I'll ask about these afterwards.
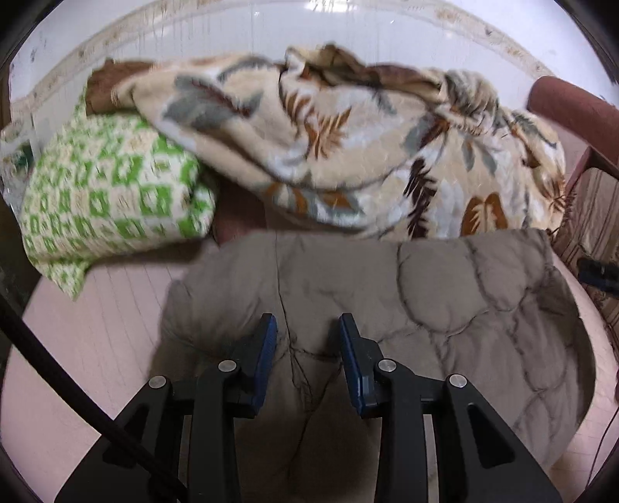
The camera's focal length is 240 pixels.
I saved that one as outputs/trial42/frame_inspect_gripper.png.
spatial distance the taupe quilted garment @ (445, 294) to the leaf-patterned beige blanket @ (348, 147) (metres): 0.245
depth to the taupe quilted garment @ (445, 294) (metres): 0.162
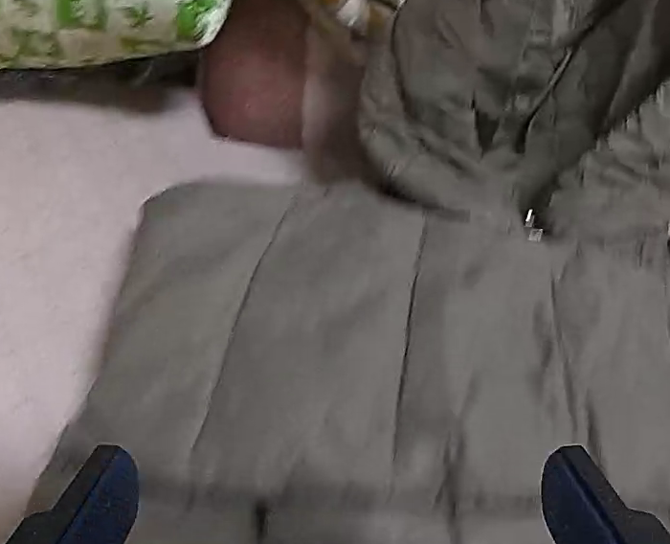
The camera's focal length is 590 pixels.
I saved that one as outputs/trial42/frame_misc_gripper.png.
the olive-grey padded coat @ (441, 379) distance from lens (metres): 0.225
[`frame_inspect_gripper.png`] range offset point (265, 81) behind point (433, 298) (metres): 0.134
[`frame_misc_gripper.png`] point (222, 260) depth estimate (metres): 0.267
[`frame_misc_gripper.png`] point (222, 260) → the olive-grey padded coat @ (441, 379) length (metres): 0.112
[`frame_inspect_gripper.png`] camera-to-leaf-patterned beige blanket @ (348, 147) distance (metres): 0.313
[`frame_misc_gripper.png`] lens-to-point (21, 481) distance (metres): 0.235
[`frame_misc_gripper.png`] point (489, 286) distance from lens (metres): 0.269
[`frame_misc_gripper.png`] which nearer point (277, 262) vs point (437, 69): point (277, 262)
